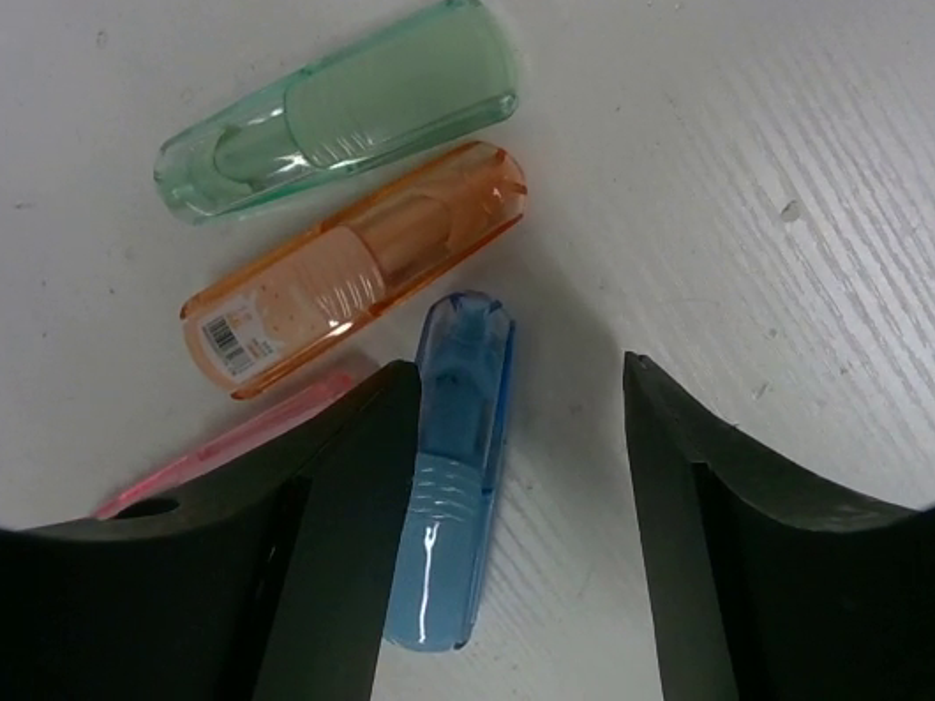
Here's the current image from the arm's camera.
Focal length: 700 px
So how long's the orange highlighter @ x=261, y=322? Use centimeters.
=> About 8.4 cm
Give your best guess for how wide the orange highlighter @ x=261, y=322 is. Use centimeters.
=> About 2.3 cm
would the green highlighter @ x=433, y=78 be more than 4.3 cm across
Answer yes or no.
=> No
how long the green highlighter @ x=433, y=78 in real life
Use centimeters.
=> About 8.3 cm
